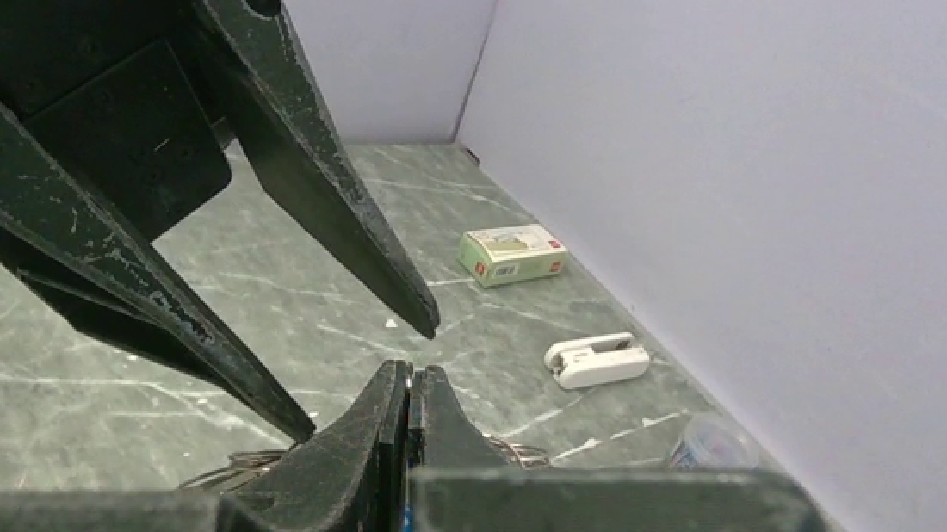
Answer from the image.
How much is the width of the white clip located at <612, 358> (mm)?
42

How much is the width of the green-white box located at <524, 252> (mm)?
60

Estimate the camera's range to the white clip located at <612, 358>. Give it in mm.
634

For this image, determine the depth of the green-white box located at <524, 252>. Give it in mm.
720

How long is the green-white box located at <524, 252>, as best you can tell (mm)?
118

